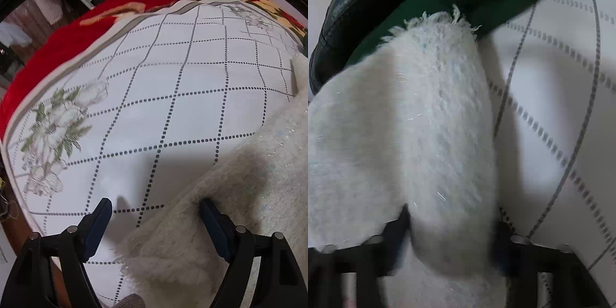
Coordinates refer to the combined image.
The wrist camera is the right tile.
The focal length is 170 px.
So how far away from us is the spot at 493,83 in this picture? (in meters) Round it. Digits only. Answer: 0.10
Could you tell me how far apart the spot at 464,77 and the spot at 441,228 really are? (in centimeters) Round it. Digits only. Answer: 8
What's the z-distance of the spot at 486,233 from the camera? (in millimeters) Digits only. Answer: 81
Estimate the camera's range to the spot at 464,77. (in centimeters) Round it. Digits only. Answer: 9
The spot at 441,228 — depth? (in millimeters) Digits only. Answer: 78
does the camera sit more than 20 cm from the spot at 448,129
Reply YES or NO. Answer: NO
